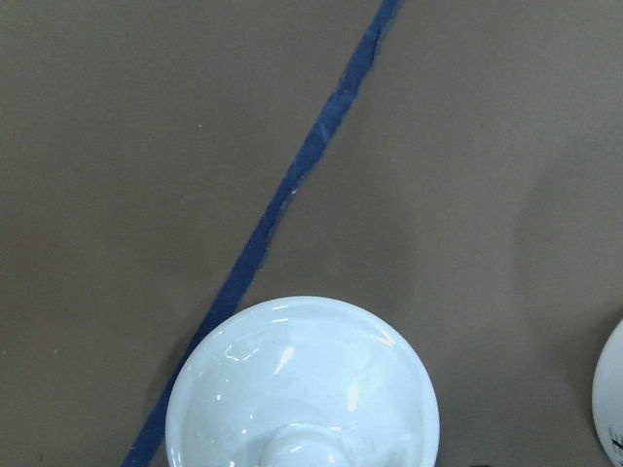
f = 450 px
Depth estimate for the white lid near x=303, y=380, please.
175 mm
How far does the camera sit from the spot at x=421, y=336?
195 mm
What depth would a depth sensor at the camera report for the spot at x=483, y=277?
194 mm
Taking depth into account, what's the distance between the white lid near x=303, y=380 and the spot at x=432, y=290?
67 mm
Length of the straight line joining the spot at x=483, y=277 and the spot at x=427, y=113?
74 mm
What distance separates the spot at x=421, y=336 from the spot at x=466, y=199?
61 mm
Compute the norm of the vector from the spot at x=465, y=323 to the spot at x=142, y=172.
151 mm
